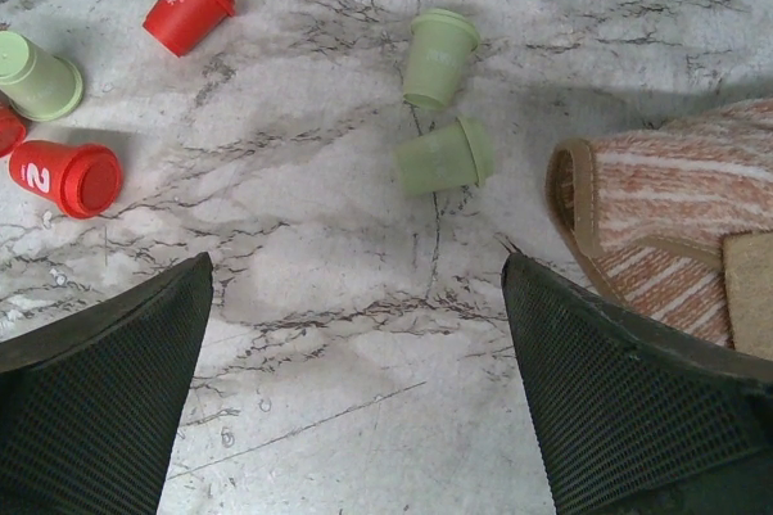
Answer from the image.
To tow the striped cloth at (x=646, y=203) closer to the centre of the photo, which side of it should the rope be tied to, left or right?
left
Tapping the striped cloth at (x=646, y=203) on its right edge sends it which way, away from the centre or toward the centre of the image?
toward the centre
